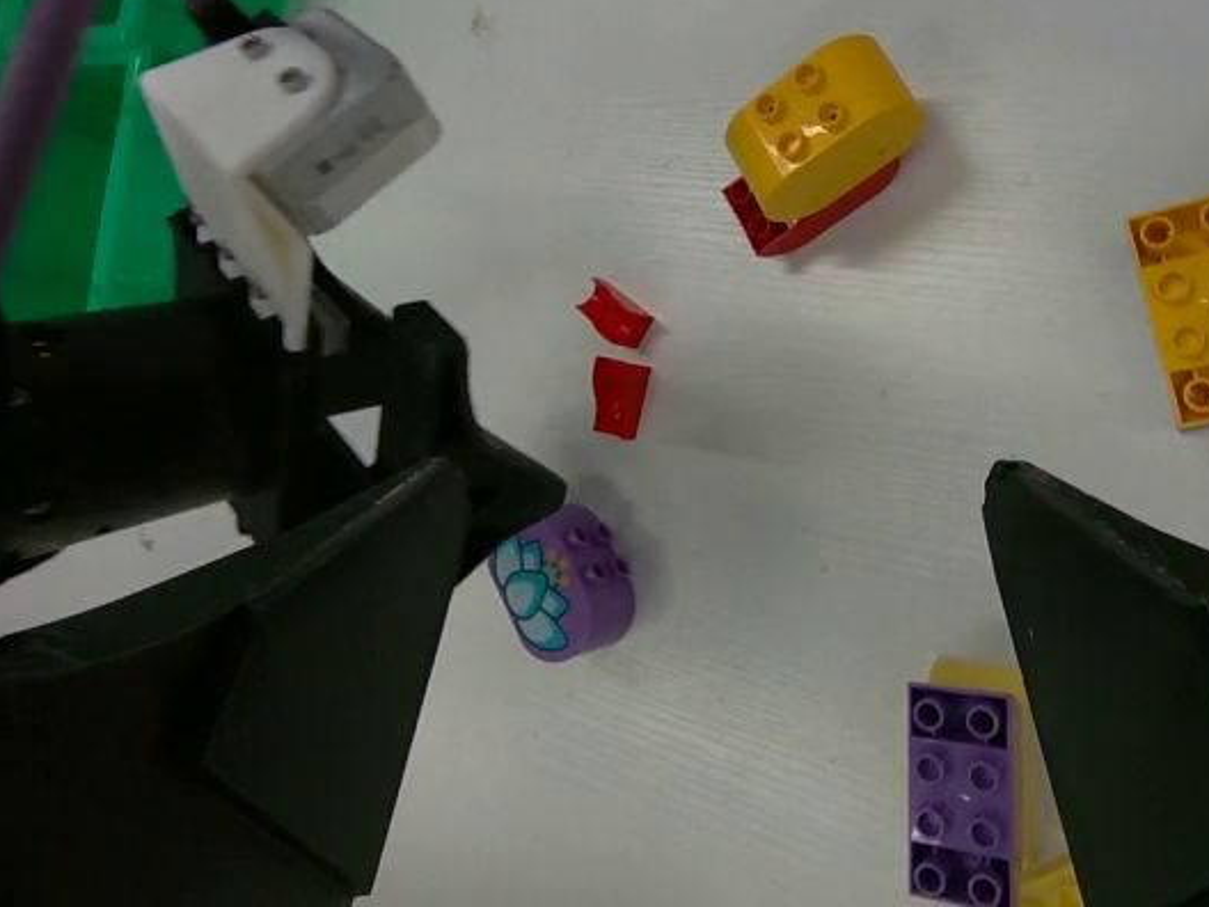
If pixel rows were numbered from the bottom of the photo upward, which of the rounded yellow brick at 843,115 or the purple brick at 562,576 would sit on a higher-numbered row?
the rounded yellow brick

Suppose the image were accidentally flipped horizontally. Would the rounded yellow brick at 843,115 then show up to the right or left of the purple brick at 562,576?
left

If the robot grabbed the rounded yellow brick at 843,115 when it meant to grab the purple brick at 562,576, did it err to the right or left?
right

